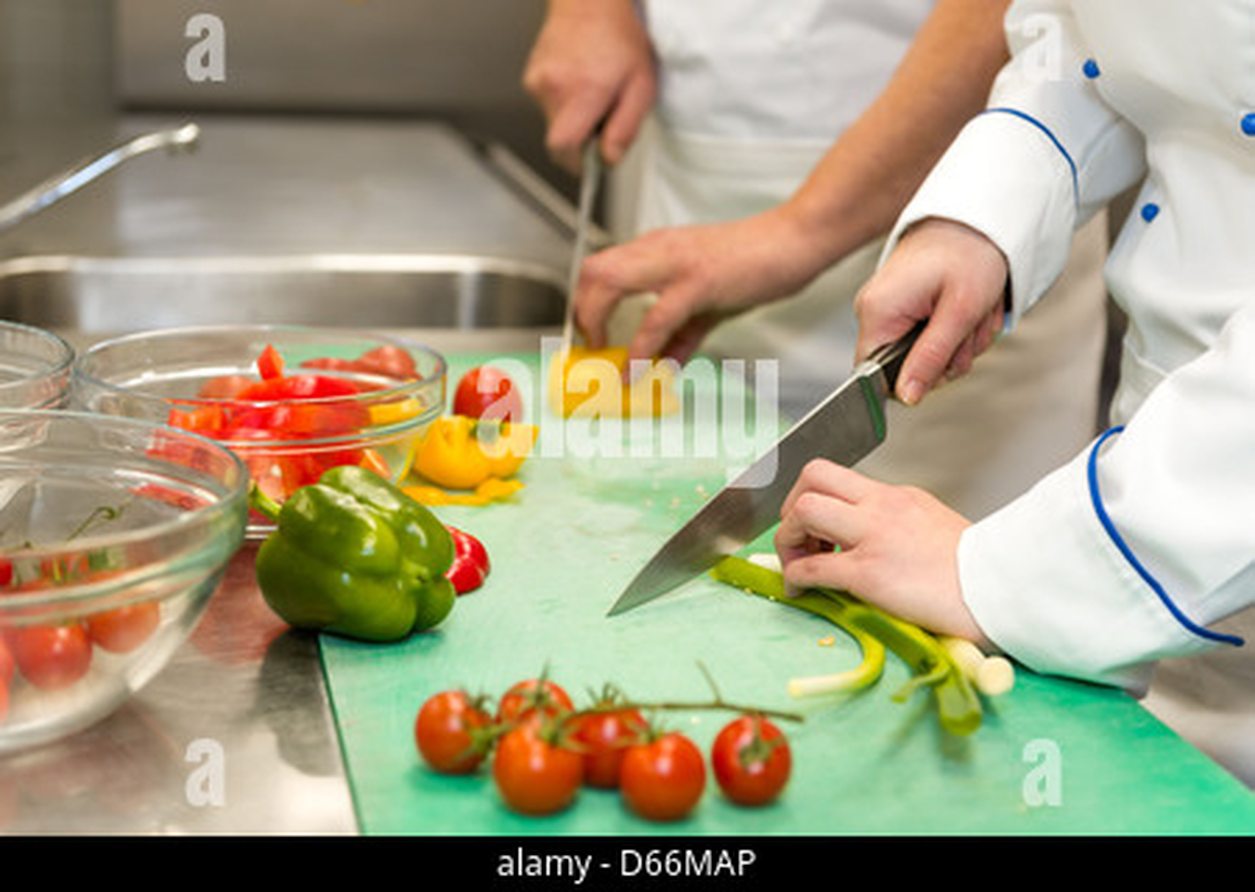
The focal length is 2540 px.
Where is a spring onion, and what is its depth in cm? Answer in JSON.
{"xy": [871, 645], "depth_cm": 127.9}
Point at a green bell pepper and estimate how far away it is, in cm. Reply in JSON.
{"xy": [355, 558], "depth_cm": 124.5}
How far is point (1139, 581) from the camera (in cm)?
125.5
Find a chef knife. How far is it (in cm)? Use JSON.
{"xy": [776, 478], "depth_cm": 139.7}
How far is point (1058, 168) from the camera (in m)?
1.501
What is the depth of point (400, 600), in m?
1.255
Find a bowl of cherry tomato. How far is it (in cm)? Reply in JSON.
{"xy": [274, 397], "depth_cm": 142.2}
